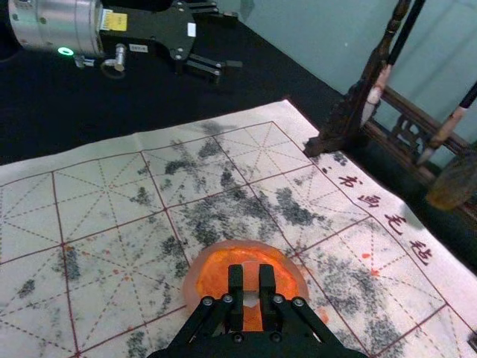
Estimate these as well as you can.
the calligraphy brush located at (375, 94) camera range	12in.
